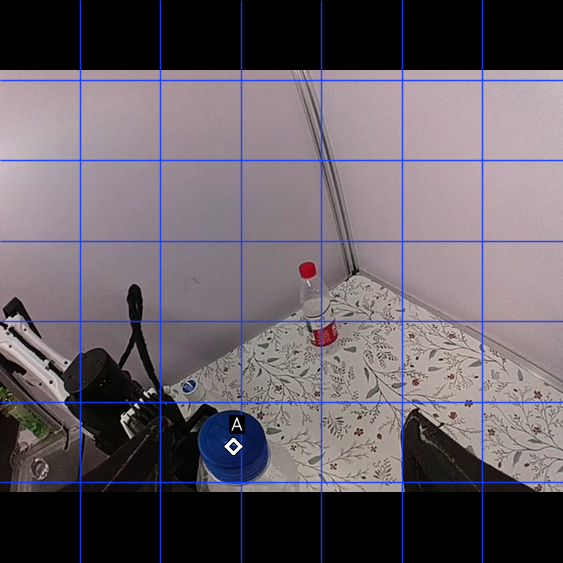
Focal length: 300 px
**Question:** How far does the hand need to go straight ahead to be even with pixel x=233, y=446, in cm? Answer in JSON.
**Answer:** {"value_cm": 0.8}

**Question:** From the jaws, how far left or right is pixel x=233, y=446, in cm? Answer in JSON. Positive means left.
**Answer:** {"left_cm": 2.2}

